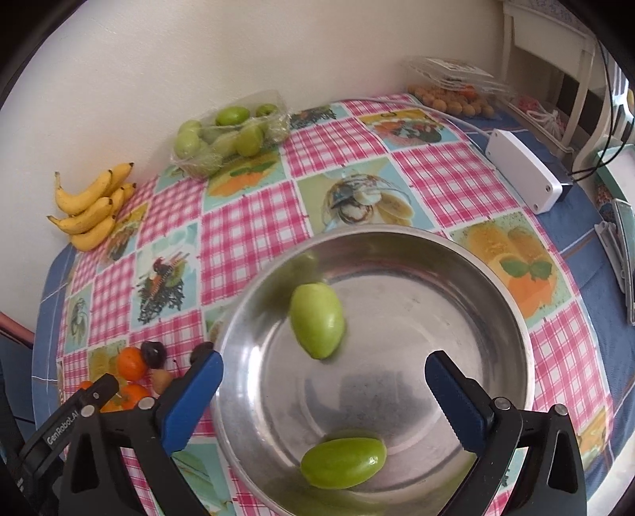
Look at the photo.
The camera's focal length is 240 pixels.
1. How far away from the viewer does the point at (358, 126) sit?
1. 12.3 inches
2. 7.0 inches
1
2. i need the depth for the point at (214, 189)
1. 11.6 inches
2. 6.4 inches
1
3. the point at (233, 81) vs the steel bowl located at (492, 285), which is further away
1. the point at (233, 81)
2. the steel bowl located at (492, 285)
1
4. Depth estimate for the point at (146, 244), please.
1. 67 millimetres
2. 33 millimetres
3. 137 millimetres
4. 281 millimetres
4
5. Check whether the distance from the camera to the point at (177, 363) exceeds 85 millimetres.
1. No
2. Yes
2
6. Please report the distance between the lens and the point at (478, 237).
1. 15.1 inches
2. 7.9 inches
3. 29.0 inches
2
